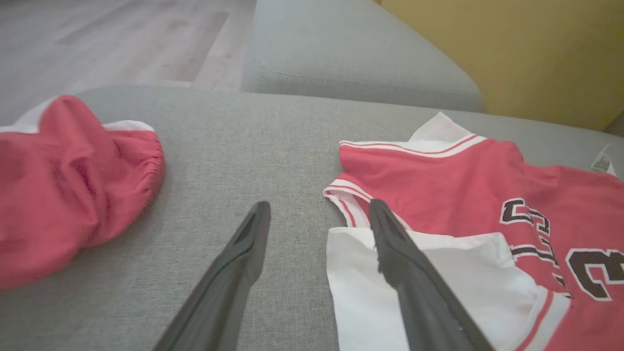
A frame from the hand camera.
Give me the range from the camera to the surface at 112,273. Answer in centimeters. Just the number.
15
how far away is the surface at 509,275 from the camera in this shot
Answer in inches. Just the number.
6
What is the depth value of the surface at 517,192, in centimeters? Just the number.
20
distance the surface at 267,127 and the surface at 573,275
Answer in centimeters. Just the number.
30
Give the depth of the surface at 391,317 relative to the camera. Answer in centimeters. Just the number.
14
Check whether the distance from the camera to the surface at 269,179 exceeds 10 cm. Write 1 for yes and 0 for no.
1
